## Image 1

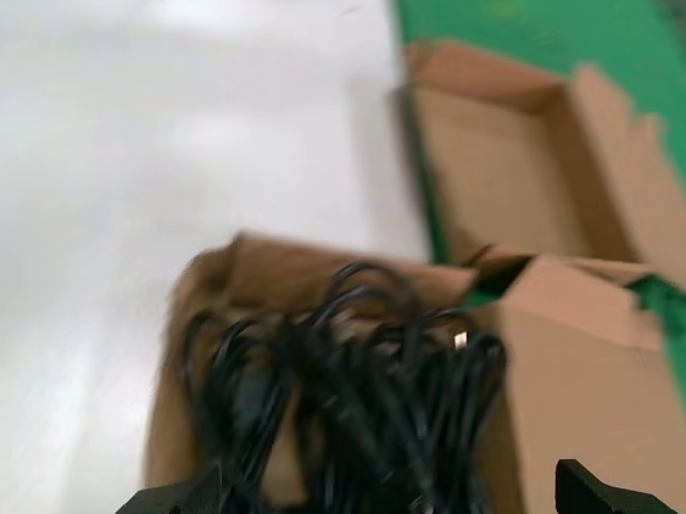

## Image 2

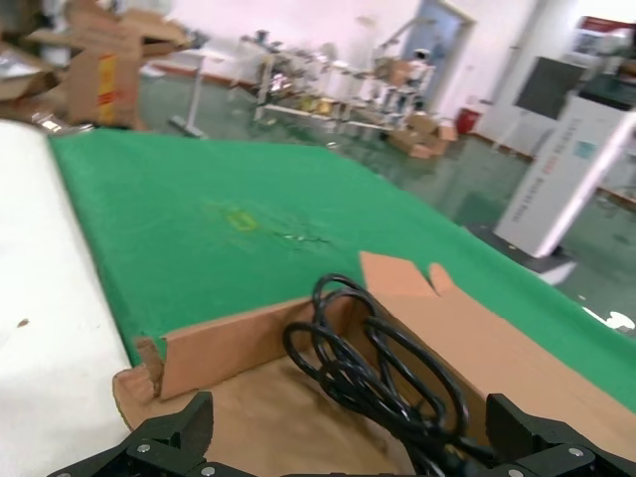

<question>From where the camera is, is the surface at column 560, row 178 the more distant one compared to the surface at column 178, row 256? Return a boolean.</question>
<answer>True</answer>
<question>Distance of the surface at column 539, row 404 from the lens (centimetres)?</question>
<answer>31.8</answer>
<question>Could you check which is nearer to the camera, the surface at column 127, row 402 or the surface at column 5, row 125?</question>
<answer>surface at column 127, row 402</answer>
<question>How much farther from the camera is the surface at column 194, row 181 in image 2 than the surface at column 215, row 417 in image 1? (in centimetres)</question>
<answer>28.8</answer>
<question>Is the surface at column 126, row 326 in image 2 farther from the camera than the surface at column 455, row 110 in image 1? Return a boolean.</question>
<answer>False</answer>
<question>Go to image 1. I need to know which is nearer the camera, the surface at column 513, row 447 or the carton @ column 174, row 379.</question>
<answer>carton @ column 174, row 379</answer>
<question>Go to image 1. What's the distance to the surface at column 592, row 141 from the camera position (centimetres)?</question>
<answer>50.1</answer>
